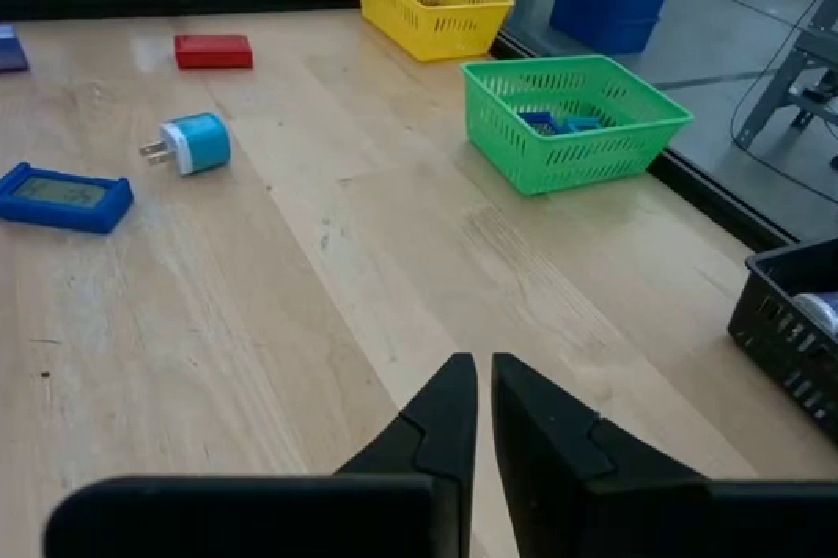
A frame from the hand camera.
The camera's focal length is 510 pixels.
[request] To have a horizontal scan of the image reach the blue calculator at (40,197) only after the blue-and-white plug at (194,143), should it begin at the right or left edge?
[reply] right
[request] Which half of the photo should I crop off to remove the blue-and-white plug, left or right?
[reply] left
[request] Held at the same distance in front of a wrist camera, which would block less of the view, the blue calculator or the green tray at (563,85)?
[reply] the blue calculator
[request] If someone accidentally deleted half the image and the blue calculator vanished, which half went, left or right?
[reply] left
